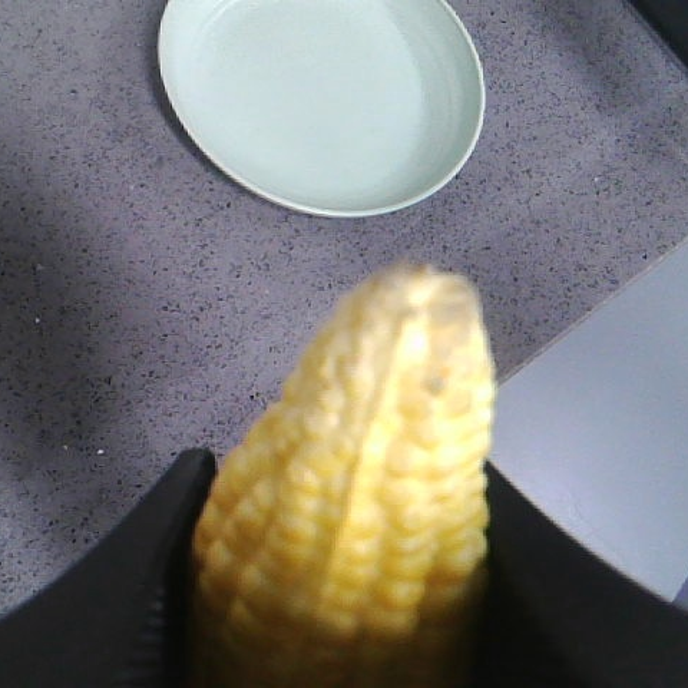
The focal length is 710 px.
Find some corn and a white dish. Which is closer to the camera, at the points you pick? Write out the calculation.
Corn: at (341, 545), depth ~ 8.4 cm
White dish: at (334, 106), depth ~ 44.1 cm
Compare the depths: 8.4 < 44.1
Answer: corn
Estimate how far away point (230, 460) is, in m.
0.10
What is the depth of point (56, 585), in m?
0.08
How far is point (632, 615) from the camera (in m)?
0.07
